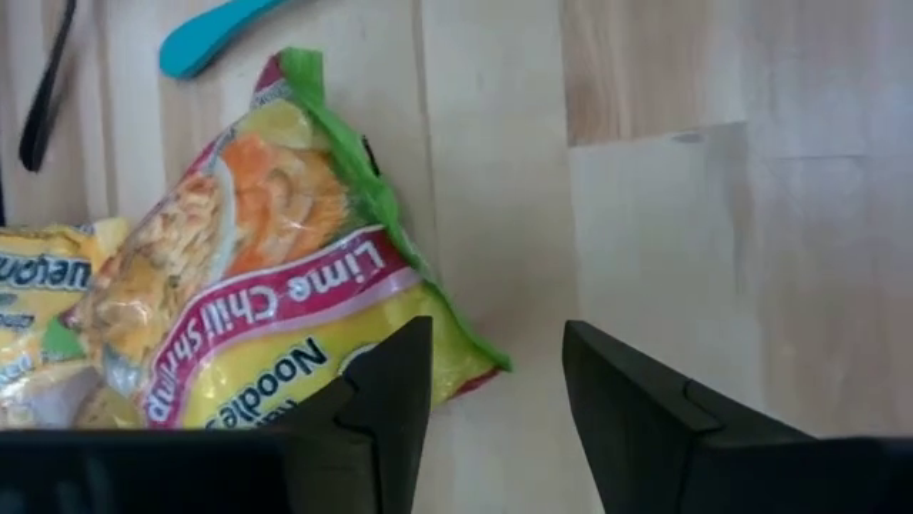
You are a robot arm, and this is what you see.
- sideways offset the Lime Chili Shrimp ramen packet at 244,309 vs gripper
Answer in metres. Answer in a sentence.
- The left/right displacement of the Lime Chili Shrimp ramen packet at 244,309 relative to the tool tip is 0.070 m left.
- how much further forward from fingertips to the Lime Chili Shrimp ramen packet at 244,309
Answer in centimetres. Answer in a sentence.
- The approach-axis offset between the TCP and the Lime Chili Shrimp ramen packet at 244,309 is 2.1 cm.
